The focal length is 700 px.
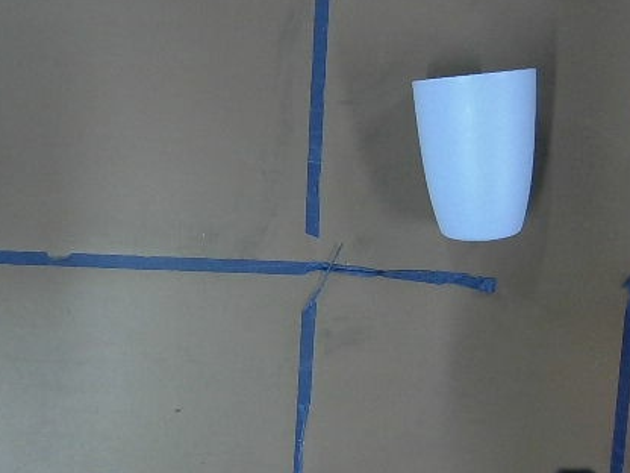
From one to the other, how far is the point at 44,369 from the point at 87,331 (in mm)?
42

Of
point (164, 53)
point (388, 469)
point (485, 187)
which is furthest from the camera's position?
point (388, 469)

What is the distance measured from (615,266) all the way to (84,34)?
0.42 metres

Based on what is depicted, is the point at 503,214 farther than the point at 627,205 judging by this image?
No

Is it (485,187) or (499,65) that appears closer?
(485,187)

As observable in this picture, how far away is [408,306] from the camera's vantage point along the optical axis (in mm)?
519

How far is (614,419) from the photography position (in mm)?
535

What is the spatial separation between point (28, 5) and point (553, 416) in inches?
18.99

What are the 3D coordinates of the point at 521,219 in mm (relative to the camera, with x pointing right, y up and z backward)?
(137, 12, -474)

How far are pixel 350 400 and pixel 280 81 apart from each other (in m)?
0.24

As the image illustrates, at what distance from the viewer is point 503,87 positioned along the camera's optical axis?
43.8 cm

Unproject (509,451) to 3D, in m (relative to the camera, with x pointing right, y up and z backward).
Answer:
(0.145, -0.160, -0.533)

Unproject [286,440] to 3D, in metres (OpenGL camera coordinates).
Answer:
(-0.021, -0.151, -0.521)

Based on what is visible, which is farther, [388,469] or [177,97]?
[388,469]

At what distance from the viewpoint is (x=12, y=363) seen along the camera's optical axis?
0.50 meters

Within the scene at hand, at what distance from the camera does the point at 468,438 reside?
1.739ft

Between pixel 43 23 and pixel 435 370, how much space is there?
0.38 metres

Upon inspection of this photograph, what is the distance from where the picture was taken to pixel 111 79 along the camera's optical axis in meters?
0.49

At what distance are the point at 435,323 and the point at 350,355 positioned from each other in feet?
0.22

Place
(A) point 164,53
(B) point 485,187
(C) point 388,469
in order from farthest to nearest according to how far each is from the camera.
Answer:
1. (C) point 388,469
2. (A) point 164,53
3. (B) point 485,187

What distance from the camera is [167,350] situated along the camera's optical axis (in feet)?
1.67

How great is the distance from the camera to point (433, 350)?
1.716 ft

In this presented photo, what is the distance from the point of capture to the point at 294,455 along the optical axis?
52.3 cm
